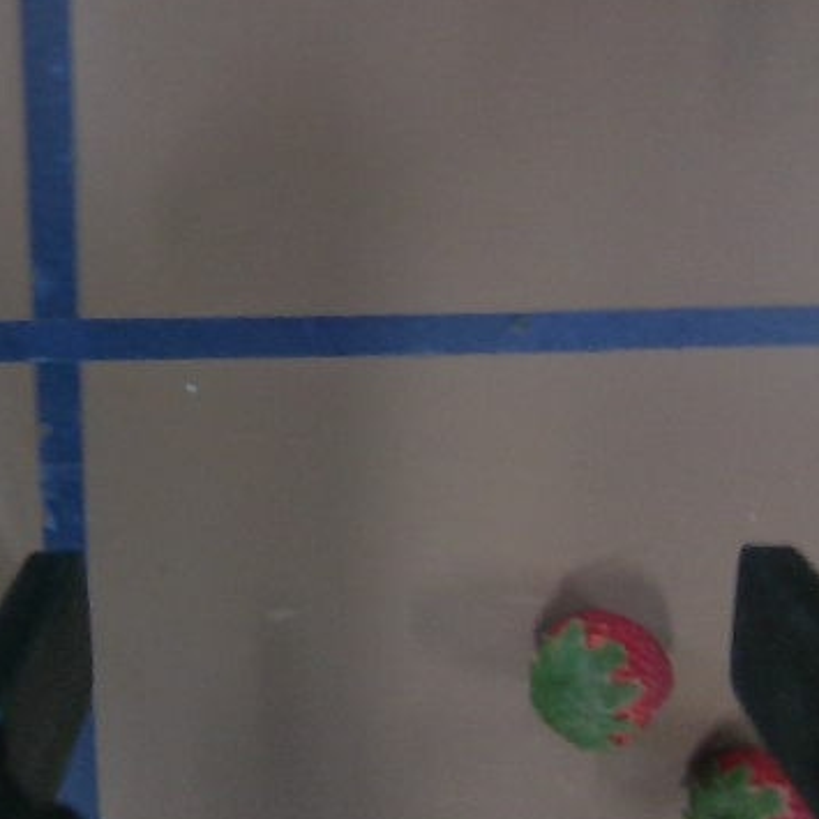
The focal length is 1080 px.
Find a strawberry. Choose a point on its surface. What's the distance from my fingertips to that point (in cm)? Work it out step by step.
Where the fingertips would meet: pixel (407, 577), depth ~ 15.9 cm
Strawberry: pixel (600, 670), depth ~ 24.4 cm
Ahead = object depth - fingertip depth = 24.4 - 15.9 = 8.5 cm
Right of the fingertips ~ 5.0 cm
Down from the fingertips ~ 4.2 cm
Straight-line distance = sqrt(ahead**2 + right**2 + down**2) = sqrt(8.5**2 + 5.0**2 + 4.2**2) = 10.7 cm
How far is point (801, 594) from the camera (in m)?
0.128
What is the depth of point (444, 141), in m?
0.223
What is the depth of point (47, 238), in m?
0.222
